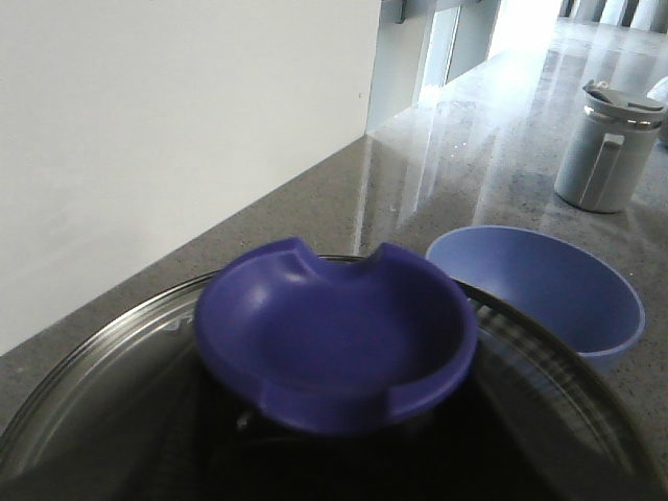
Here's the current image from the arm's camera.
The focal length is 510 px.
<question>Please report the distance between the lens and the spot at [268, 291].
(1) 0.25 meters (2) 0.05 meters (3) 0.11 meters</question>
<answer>3</answer>
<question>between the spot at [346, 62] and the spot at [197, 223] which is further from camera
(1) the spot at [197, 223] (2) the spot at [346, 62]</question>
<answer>2</answer>
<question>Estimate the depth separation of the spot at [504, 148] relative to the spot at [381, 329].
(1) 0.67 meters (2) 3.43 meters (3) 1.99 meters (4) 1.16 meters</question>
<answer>1</answer>
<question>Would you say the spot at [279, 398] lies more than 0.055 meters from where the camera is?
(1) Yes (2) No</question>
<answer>1</answer>
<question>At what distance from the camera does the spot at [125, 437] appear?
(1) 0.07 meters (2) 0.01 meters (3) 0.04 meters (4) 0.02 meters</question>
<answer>1</answer>
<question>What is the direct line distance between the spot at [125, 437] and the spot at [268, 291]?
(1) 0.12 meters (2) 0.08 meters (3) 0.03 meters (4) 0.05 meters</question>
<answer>4</answer>
